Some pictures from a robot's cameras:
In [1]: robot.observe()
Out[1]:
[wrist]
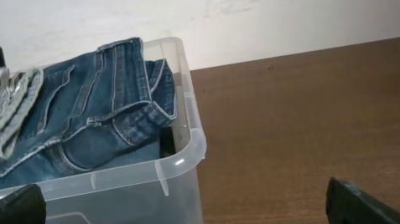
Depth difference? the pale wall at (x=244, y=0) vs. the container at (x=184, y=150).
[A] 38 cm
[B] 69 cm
A
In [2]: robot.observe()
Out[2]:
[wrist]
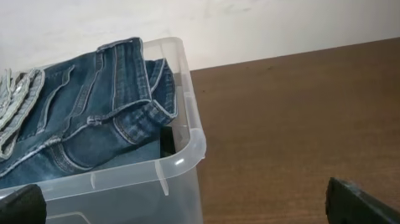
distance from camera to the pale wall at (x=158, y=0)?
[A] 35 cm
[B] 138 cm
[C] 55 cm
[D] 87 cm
C
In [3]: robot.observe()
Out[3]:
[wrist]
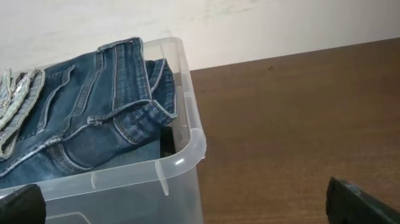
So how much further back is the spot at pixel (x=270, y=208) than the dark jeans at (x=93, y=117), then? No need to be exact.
6 cm
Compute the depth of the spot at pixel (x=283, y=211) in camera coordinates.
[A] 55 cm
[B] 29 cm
B
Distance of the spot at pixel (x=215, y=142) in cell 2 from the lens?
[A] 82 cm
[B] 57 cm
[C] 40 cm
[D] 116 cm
C
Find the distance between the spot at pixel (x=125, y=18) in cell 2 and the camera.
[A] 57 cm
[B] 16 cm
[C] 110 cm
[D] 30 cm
A
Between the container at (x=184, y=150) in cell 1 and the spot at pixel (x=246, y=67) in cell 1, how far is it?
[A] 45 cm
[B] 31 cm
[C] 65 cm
A
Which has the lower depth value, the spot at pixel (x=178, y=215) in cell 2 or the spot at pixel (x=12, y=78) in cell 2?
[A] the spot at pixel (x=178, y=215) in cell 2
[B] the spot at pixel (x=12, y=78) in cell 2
A
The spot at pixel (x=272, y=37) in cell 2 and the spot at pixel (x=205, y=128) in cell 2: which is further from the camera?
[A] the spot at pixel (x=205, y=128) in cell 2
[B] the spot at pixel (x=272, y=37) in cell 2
B
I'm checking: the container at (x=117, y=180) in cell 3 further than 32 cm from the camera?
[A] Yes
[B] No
B
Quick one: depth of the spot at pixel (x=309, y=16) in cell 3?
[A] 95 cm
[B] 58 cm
B
